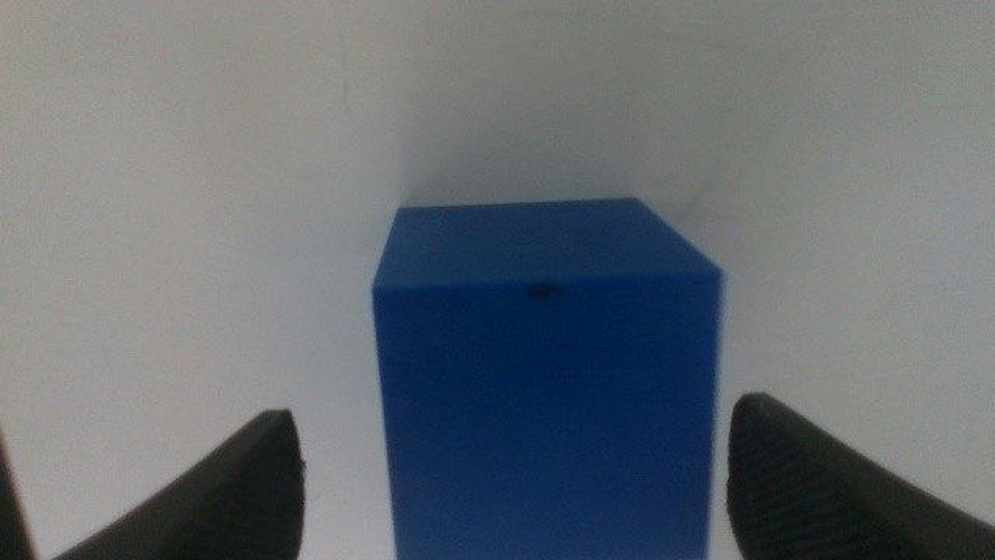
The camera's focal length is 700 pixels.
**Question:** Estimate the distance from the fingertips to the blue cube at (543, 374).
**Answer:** 1.9 cm

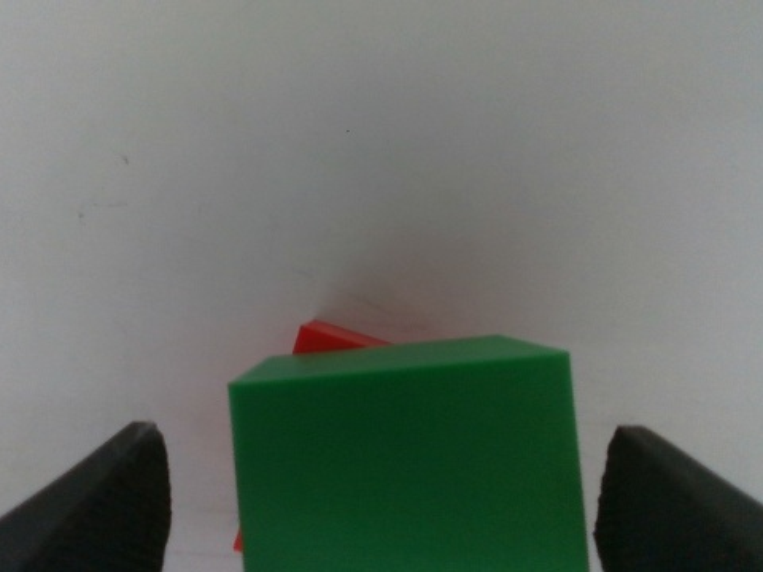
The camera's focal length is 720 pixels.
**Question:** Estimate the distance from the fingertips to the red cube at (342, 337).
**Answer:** 8.2 cm

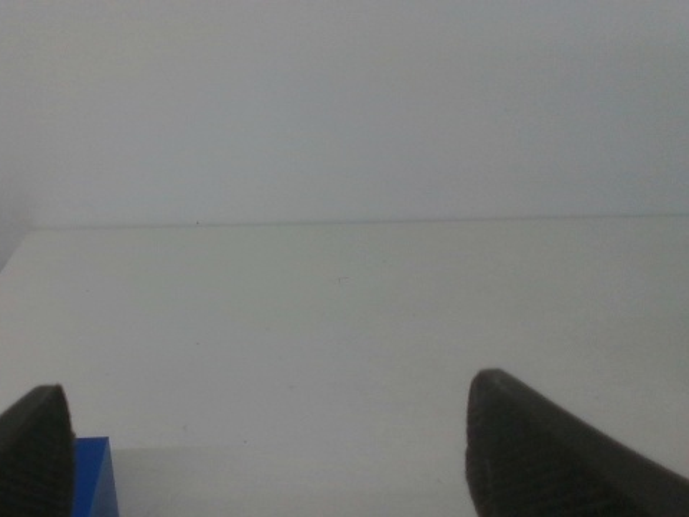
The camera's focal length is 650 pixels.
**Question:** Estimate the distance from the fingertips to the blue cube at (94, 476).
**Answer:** 19.0 cm

